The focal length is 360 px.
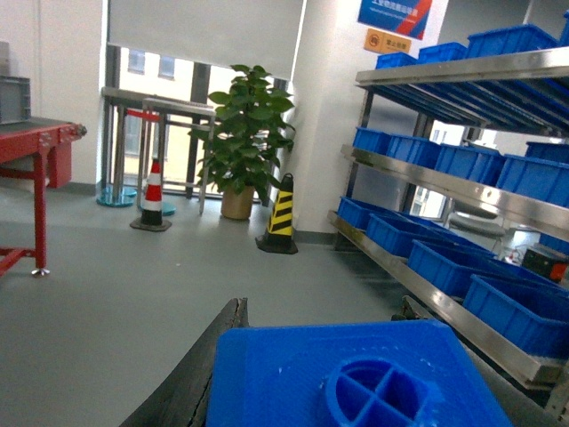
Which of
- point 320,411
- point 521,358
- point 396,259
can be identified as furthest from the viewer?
point 396,259

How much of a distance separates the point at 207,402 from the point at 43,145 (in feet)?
7.273

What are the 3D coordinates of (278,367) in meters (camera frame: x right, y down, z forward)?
(-0.002, 0.025, 0.062)

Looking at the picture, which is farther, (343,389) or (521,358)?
(521,358)

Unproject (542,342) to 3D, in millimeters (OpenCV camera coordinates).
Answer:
(1009, 491, 1441)

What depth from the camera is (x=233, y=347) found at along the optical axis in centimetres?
6.5

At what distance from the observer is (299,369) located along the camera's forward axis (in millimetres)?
63

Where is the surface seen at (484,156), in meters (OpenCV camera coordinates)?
(0.911, -0.313, 1.697)

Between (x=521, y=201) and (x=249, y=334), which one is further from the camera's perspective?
(x=521, y=201)

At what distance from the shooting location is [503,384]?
0.072m

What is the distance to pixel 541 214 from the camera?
1.359 meters

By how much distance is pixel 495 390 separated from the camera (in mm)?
63

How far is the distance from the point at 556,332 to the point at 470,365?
176.9 centimetres

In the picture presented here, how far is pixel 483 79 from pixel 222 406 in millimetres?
2110

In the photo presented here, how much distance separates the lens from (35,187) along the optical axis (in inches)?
73.20

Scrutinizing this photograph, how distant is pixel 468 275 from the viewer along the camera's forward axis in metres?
1.826

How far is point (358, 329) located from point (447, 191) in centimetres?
193.5

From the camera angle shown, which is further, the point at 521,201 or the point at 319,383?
the point at 521,201

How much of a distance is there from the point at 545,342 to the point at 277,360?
1781mm

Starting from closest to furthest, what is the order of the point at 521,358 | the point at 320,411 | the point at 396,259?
the point at 320,411 < the point at 521,358 < the point at 396,259

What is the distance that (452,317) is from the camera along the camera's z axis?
1.716 metres

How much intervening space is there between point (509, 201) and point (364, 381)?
168.8 cm

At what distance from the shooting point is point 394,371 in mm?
62
